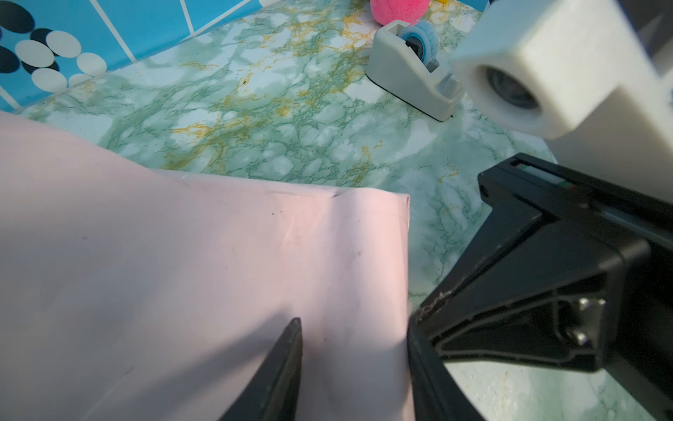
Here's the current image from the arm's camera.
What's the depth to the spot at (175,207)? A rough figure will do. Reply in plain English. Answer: The camera is 11 cm from the spot at (175,207).
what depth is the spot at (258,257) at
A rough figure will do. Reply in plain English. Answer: Estimated at 11 cm.
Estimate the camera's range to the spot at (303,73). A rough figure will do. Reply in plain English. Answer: Approximately 29 cm.
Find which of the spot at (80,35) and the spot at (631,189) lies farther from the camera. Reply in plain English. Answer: The spot at (80,35) lies farther out.
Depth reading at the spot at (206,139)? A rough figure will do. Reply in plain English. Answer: That's 23 cm.
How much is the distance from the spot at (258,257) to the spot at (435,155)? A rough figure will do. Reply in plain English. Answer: approx 20 cm
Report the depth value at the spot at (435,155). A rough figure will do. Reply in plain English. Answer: Around 25 cm.
